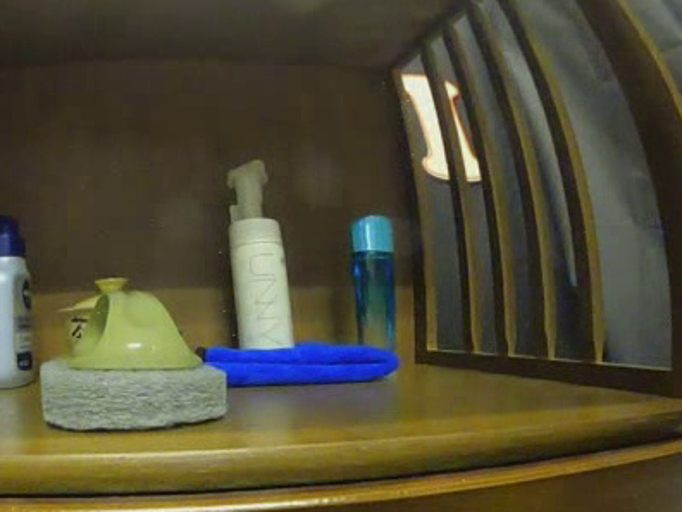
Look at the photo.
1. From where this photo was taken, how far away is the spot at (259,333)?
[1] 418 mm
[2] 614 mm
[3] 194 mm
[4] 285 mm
[1] 418 mm
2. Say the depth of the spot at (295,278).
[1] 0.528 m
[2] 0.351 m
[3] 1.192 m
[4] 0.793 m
[1] 0.528 m
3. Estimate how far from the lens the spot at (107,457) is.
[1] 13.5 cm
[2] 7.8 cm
[1] 13.5 cm
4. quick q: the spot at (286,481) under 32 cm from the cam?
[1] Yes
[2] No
[1] Yes
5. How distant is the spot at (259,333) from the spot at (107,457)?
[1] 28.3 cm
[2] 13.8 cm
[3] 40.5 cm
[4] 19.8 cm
[1] 28.3 cm
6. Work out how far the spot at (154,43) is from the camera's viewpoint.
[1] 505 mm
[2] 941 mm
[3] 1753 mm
[1] 505 mm
